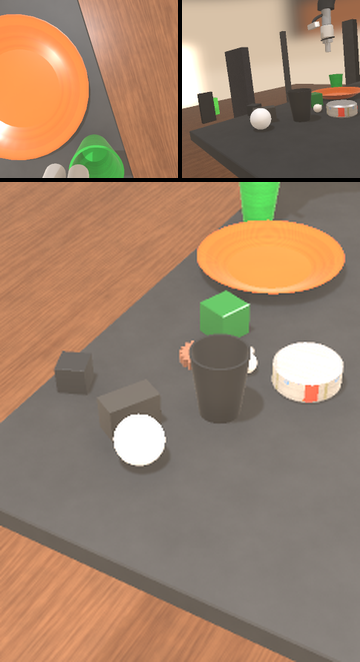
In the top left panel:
Please determine whether the point at (76, 16) is closer to the camera than the point at (143, 53). Reply YES or NO.
=> YES
Please determine whether the cup at (99, 165) is closer to the camera than the point at (123, 97). Reply YES or NO.
=> YES
Please determine whether the point at (74, 123) is closer to the camera than the point at (177, 87). Reply YES or NO.
=> YES
Give an estimate of the distance between the cup at (99, 165) and the plate at (16, 87). In centimeters, please. Number only.
=> 18.0
